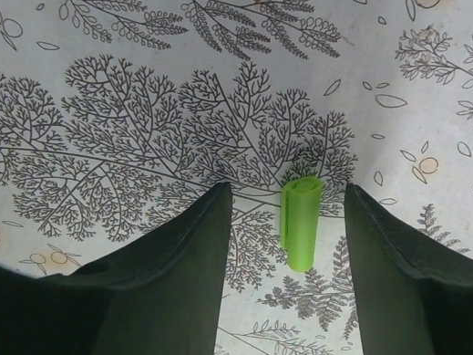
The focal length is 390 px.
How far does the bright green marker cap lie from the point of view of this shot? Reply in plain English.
The range from the camera to the bright green marker cap is 14.1 cm.

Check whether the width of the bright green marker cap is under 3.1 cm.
Yes.

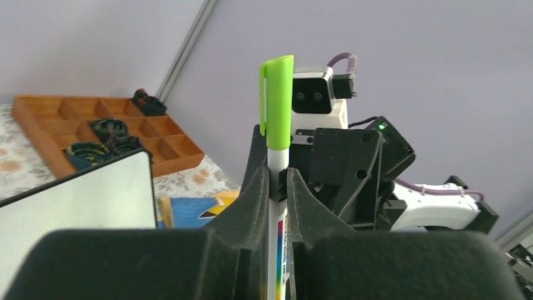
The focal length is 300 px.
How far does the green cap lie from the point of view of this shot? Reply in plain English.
The range from the camera to the green cap is 12.4 cm.

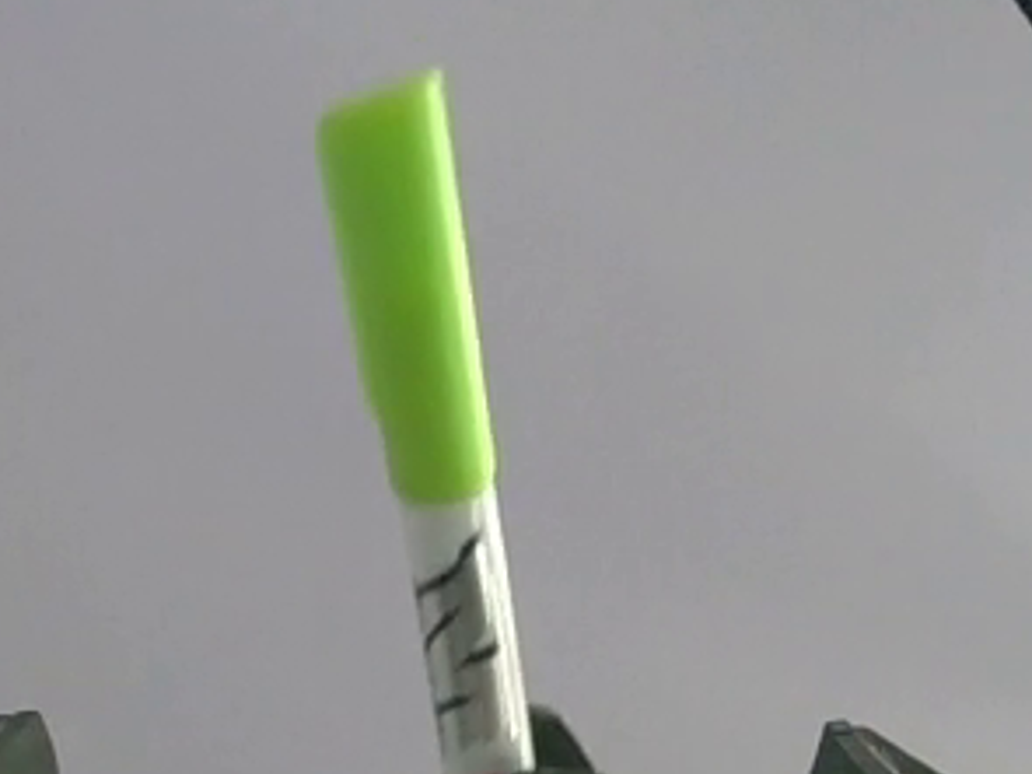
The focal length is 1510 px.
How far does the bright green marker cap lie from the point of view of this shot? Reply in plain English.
The range from the camera to the bright green marker cap is 13.7 cm.

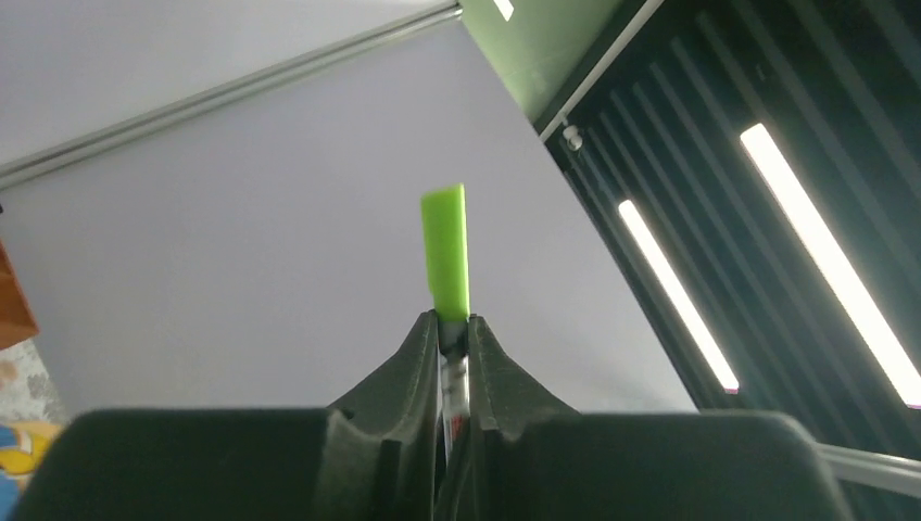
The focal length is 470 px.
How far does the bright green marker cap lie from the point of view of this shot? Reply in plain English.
The range from the camera to the bright green marker cap is 13.3 cm.

